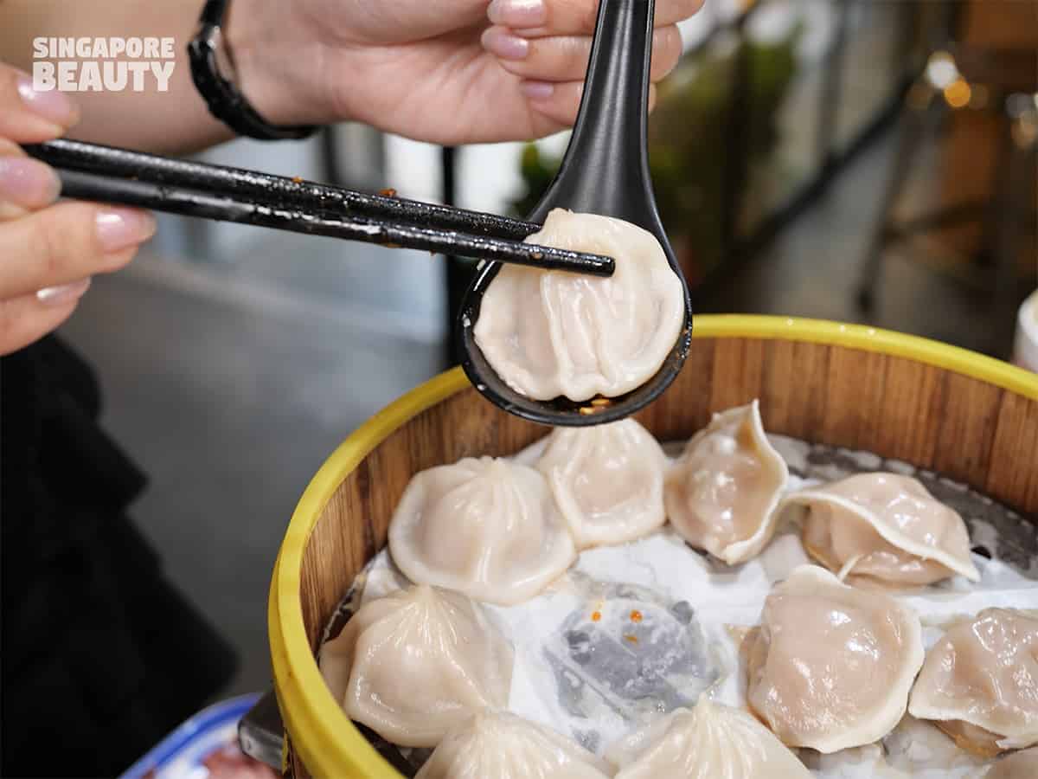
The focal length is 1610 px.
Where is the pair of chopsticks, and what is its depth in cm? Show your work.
Pixel: (297, 206)
Endpoints: (24, 147), (613, 264)
Size in the image = √((613 − 24)² + (264 − 147)²) = 601 px
Real size ≈ 14.0 cm
Distance = focal length × real size / size in the image = 1610 × 14.0 / 601 = 37.5 cm
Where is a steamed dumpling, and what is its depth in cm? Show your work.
Pixel: (583, 315)
Endpoints: (488, 360), (673, 271)
Size in the image = √((673 − 488)² + (360 − 271)²) = 205 px
Real size ≈ 5.7 cm
Distance = focal length × real size / size in the image = 1610 × 5.7 / 205 = 44.8 cm
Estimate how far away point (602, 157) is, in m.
0.46
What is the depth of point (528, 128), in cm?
53.6
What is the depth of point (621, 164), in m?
0.46
